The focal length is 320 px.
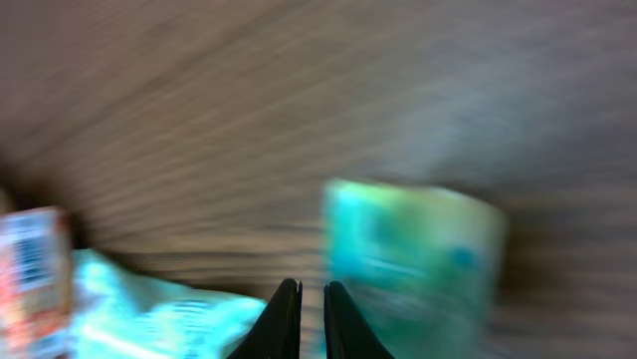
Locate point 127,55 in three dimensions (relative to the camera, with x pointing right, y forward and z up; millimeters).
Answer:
(-114, 195, 75)

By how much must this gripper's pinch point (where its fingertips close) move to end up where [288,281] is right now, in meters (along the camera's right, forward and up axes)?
(-0.007, -0.005, 0.006)

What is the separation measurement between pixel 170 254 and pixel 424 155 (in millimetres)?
140

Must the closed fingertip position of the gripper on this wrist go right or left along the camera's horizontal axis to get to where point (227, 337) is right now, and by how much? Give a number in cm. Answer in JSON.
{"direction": "left", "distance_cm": 3.4}

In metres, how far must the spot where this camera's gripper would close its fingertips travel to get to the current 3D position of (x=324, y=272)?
0.044

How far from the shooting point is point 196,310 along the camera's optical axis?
0.426 ft

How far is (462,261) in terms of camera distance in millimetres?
89

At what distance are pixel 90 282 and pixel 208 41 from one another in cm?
14.2

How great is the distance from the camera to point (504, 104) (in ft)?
0.371

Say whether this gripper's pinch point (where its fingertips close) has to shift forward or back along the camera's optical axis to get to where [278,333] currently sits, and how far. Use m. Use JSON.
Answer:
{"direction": "back", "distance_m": 0.032}

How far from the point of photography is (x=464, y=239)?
0.291 ft

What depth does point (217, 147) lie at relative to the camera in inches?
6.47

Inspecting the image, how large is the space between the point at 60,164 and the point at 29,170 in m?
0.038

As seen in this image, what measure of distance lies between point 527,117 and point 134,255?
203 millimetres

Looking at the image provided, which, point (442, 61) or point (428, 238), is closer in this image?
point (428, 238)

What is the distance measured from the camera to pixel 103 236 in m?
0.198

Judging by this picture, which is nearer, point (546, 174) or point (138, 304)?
point (546, 174)

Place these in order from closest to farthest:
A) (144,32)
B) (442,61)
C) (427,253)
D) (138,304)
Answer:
1. (427,253)
2. (442,61)
3. (138,304)
4. (144,32)

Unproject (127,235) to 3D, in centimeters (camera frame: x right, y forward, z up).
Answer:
(-11.0, 18.8, -3.4)

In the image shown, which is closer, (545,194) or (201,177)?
(545,194)

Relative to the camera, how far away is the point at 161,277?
176mm

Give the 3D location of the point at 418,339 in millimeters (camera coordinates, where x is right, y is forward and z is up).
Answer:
(29, 92, -46)

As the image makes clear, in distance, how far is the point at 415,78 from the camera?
126 mm

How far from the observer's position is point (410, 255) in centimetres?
9.3

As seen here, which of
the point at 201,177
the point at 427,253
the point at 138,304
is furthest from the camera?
the point at 201,177

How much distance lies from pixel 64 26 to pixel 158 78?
0.350 ft
